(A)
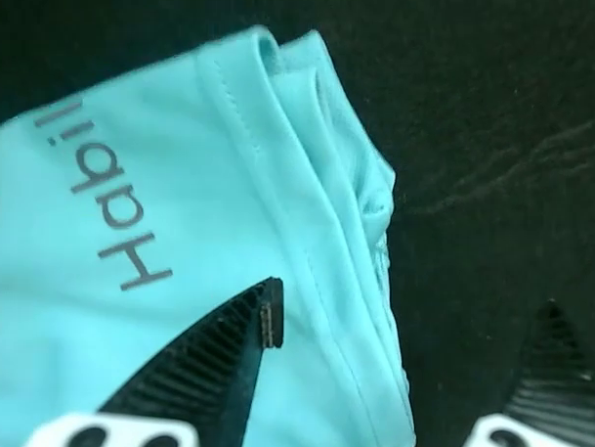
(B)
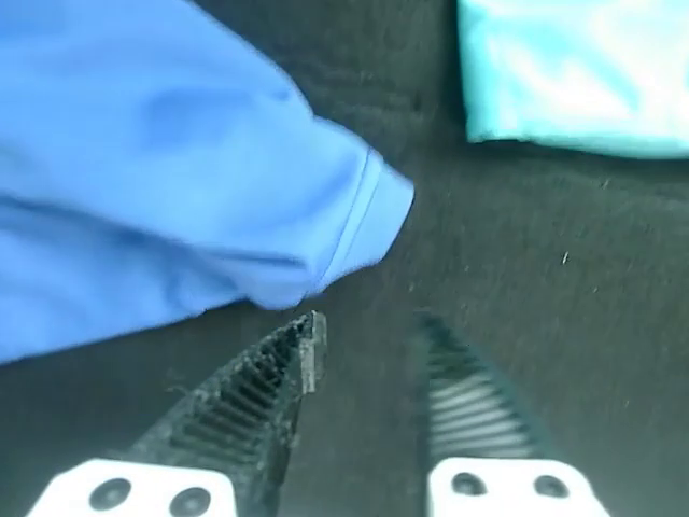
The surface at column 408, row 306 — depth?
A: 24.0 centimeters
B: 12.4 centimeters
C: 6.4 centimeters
A
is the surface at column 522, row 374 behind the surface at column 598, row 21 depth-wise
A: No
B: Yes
B
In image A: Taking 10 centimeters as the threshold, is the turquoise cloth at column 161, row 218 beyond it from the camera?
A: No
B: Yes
B
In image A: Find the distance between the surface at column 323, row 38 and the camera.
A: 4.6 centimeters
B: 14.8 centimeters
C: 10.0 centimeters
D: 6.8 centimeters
B
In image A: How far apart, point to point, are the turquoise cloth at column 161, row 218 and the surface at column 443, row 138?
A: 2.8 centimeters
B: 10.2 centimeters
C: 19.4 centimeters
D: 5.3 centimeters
B
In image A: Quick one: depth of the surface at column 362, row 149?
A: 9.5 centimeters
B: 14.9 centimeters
B
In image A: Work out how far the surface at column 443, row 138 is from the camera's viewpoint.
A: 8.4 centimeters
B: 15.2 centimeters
B
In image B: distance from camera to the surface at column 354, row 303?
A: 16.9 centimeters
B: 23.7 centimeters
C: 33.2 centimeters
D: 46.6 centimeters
B
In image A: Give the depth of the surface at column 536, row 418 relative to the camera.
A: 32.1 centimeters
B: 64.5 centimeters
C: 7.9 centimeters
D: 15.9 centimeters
C
